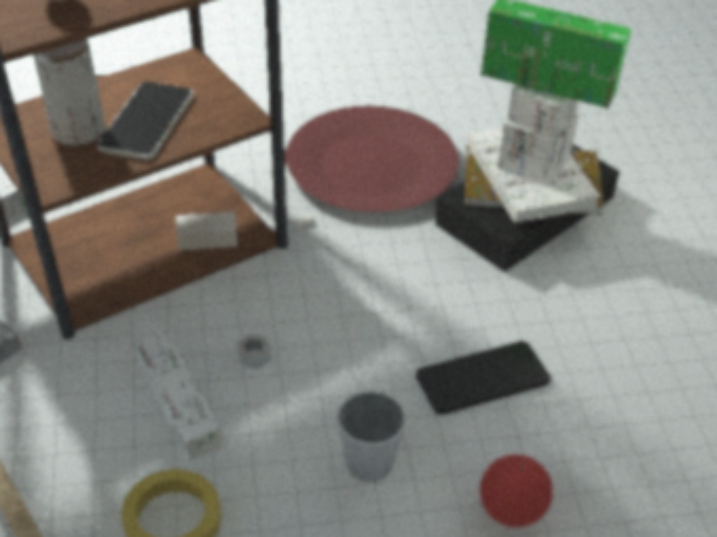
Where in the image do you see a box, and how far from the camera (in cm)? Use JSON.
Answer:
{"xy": [536, 151], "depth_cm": 143.0}

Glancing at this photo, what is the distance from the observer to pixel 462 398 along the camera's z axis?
1270 millimetres

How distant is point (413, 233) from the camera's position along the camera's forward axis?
4.939ft

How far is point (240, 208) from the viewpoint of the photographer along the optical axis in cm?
152.0

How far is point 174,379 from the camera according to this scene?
1246mm

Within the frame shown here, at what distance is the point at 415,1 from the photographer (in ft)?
6.507

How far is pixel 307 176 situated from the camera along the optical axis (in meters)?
1.573

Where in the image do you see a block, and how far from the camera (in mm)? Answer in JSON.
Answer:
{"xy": [206, 231], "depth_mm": 1437}

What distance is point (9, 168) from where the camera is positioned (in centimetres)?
125.8

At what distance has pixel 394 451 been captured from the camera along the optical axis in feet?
3.779
